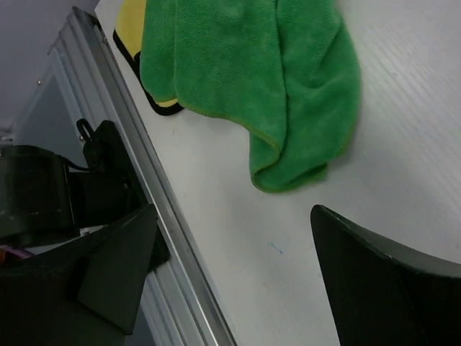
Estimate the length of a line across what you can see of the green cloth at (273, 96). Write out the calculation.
Physical size ≈ 17.2 cm
Opposite edges: (153, 96), (359, 96)
Size in the image = 359 − 153 = 206 px
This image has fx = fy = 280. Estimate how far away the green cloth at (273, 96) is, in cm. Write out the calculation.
Depth = focal length × physical size / size in the image = 280 × 17.2 / 206 = 23.4 cm
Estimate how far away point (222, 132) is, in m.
0.28
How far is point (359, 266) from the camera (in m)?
0.09
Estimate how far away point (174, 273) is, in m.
0.31
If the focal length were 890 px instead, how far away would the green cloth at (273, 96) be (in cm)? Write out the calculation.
Depth = focal length × physical size / size in the image = 890 × 17.2 / 206 = 74.3 cm
